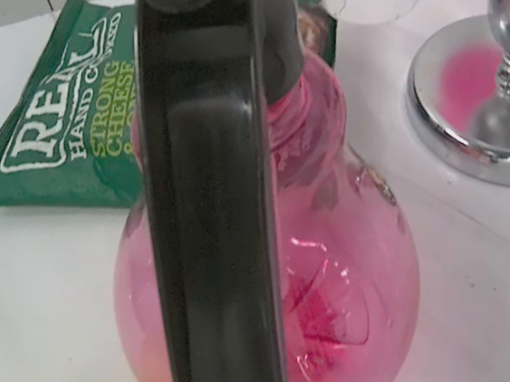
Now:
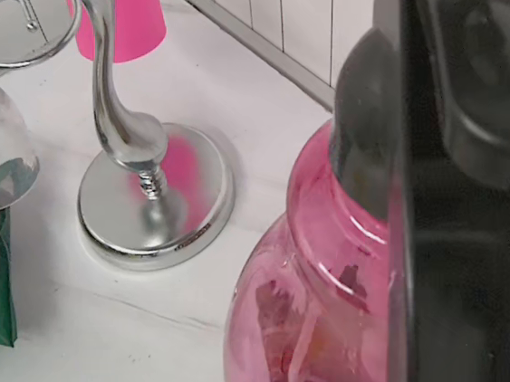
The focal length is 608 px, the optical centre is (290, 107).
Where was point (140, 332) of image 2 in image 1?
[479, 253]
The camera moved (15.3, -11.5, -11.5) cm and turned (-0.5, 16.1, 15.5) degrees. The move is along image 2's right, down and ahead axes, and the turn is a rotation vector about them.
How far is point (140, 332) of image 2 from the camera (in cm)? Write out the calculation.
Match in image 1: (479, 253)
Lens distortion: small, but non-square pixels can throw off triangulation
Depth by eye: about 51.0 cm
